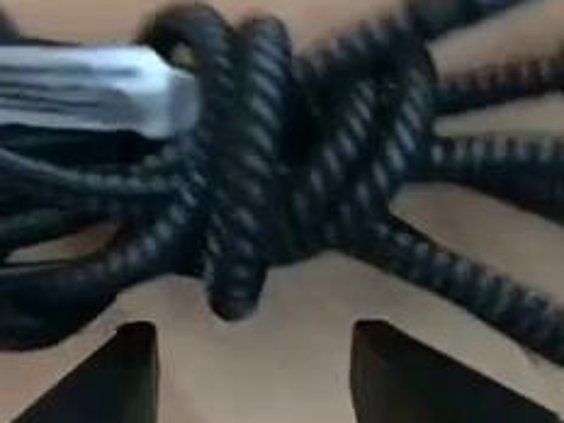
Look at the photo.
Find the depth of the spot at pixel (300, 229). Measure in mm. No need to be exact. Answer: 92 mm
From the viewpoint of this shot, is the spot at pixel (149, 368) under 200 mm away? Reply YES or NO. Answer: YES
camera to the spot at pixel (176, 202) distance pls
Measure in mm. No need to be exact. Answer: 89 mm
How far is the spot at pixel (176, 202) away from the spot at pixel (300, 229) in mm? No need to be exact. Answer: 15 mm
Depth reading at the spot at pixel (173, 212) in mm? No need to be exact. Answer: 89 mm
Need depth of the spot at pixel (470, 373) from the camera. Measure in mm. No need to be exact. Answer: 87 mm
